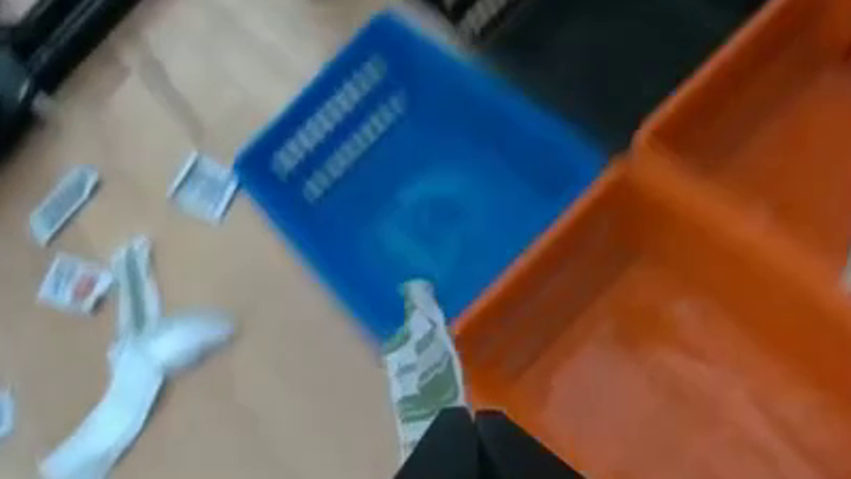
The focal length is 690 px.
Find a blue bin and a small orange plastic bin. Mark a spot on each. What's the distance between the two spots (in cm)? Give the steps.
Blue bin: at (411, 171), depth ≈ 36.4 cm
Small orange plastic bin: at (775, 424), depth ≈ 25.9 cm
Gap in the image plane ≈ 18.2 cm
Depth gap = 36.4 - 25.9 = 10.5 cm
Straight-line distance = √(gap in the image plane² + depth gap²) = √(18.2² + 10.5²) = 21.0 cm
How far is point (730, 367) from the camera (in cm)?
27.2
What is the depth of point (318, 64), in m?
0.422
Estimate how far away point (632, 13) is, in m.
0.352
